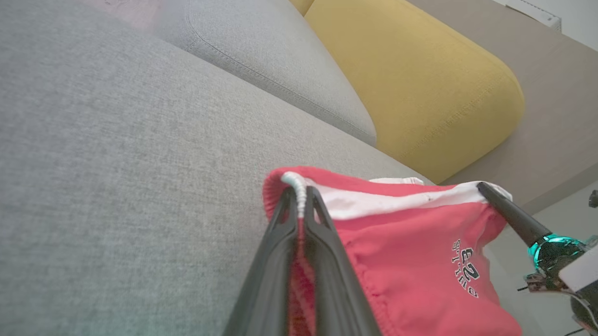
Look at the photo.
pixel column 45, row 122 z-depth	9.5 cm.
farther target (pixel column 439, row 125, pixel column 366, row 102)	Pixel column 366, row 102.
pixel column 200, row 193 camera depth	12.2 cm.
pixel column 200, row 193 / pixel column 543, row 242 distance	31.0 cm.
pixel column 454, row 58 depth	63.1 cm.
point-to-point distance pixel column 366, row 102–pixel column 452, row 105	25.7 cm.
